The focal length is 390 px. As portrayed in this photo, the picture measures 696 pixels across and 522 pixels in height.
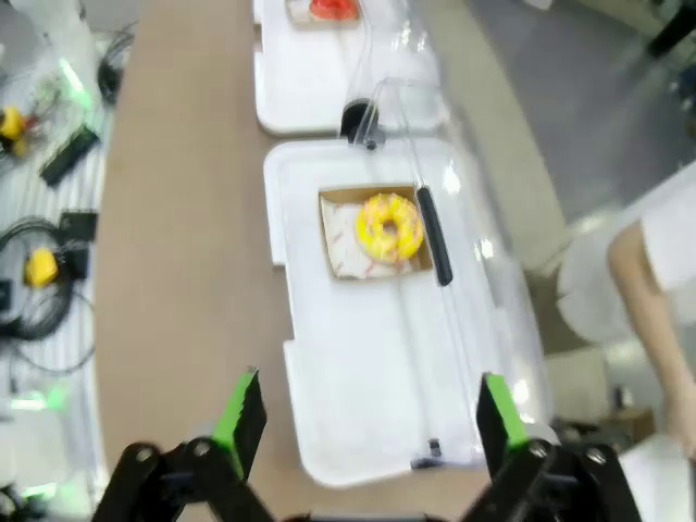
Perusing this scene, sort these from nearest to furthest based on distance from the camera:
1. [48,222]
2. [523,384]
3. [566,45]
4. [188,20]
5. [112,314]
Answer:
[523,384]
[112,314]
[48,222]
[188,20]
[566,45]

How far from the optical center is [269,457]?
435 mm

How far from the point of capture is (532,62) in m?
2.005

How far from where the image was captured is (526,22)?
218.5cm

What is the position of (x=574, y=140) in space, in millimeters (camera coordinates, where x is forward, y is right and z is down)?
(1811, 1214, -700)

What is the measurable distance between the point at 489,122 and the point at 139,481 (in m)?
1.933

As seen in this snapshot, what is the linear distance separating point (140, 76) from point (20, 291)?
0.460 metres

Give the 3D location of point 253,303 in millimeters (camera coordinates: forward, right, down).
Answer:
(495, -122, 42)

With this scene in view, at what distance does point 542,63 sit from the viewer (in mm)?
2027

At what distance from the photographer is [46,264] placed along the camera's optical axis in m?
0.557

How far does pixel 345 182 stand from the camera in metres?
0.560

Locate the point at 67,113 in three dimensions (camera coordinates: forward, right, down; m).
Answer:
(0.685, -0.640, -0.358)

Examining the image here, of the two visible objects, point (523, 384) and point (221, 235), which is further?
point (221, 235)

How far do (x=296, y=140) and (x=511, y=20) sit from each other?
97.53 inches

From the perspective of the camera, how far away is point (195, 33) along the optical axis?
0.628m

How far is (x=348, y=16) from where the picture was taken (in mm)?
653

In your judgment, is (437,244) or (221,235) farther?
(221,235)

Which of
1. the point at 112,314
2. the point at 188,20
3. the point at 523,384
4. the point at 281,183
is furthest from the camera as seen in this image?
the point at 188,20

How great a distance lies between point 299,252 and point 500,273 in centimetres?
26.8

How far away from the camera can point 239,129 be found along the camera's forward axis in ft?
1.880

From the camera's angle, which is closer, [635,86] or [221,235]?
[221,235]

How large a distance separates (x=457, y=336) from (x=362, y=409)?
196 millimetres

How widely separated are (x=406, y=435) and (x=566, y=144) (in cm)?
191.1
